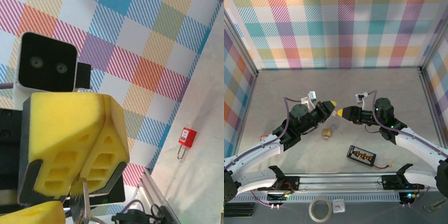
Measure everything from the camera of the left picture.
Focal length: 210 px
how far forward along the tool axis is the small silver key @ [80, 209] relative to the finger tips
Answer in centimetres.
1.5 centimeters
how far sideways is the small silver key @ [80, 209] from the tool tip
Answer in centimetres.
3.3 centimeters to the left
